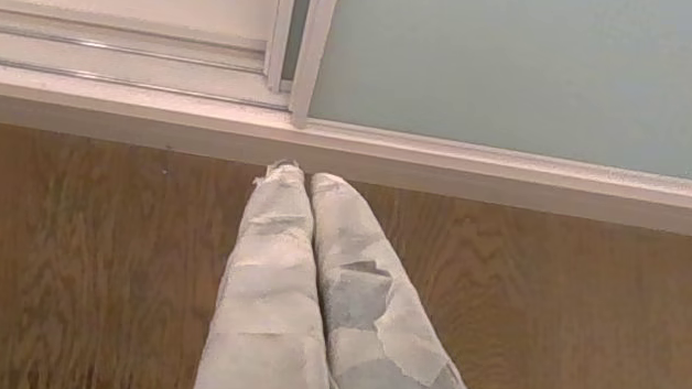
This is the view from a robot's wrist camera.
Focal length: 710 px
How far do you reckon the surface at (x=650, y=35) is from the surface at (x=116, y=53)? (in millimeters) Format: JSON
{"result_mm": 513}
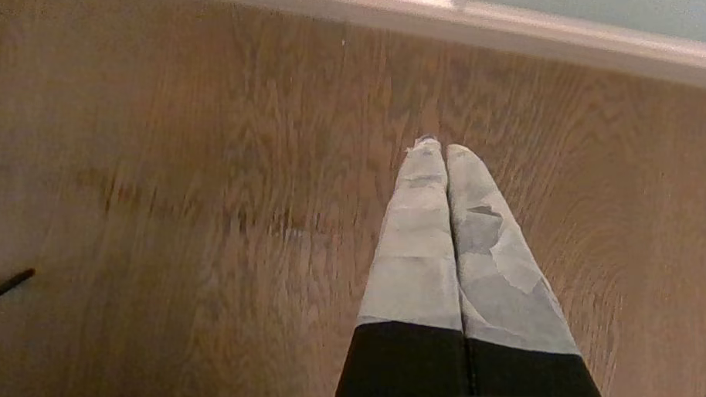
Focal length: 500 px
How far do you reckon the surface at (x=299, y=163) is from the surface at (x=144, y=76)? (in millimeters) Format: JSON
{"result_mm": 233}
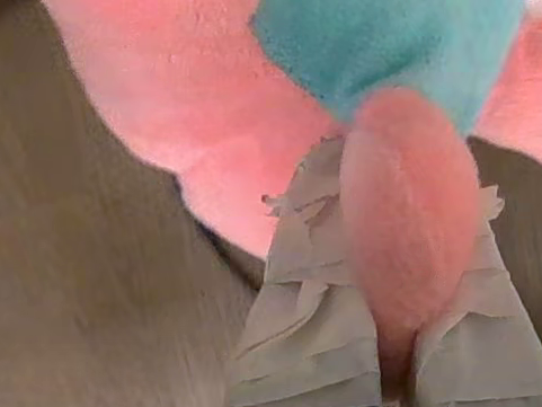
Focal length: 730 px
How far do you reckon the surface at (x=65, y=136) is from the surface at (x=72, y=363)? (in millimeters) Format: JSON
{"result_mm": 201}
